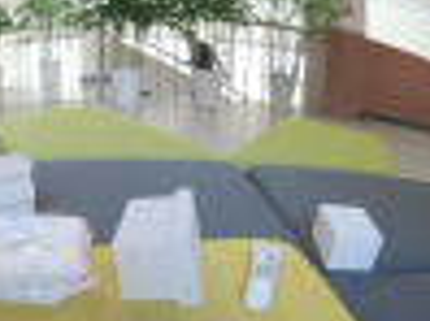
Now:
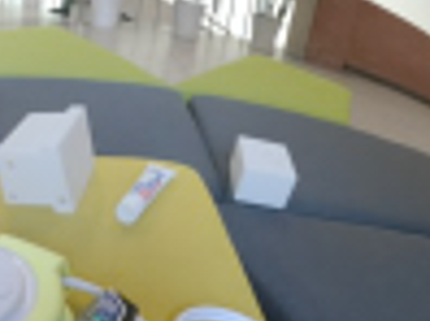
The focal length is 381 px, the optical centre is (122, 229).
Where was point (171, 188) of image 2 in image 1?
[283, 267]
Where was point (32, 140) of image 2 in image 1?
[154, 230]
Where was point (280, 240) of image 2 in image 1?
[378, 302]
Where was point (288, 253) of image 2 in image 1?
[389, 313]
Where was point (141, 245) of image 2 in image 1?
out of view
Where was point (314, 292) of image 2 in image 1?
out of view
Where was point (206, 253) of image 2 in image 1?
out of view
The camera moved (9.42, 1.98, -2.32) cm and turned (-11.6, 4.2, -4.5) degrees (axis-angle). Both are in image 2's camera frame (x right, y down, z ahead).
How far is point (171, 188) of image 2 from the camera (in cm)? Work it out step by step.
In image 1: (283, 267)
Lens distortion: too large to triangulate
Depth ≈ 45.5 cm
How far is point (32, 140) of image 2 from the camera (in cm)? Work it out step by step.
In image 1: (154, 230)
Lens distortion: small
With the camera's turn undone = (154, 230) rotated by (11.6, -4.2, 4.5) degrees = (129, 153)
Parallax in x = 129 − 32 = 97 px
Pixels from centre = 129 − 122 = 7 px
Depth = (focal length × move right − pixels from centre × move ahead) ÷ parallax = (381 × 9.42 − 7 × (-2.32)) ÷ 97 = (3589.02 − (-16.24)) ÷ 97 = 3605.26 ÷ 97 = 37.2 cm
